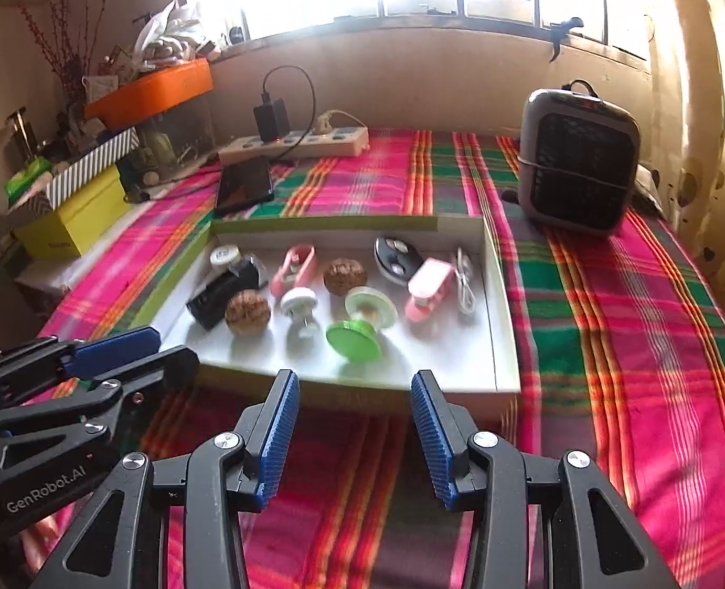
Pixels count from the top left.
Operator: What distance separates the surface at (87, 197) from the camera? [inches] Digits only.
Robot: 13.6
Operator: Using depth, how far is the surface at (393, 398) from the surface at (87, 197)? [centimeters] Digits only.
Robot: 52.2
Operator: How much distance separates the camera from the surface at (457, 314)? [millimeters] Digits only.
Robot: 211
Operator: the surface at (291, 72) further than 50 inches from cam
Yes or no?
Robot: No.
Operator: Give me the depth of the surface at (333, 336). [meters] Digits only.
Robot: 0.181
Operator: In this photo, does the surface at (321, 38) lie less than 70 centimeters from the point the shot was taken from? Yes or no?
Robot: Yes.
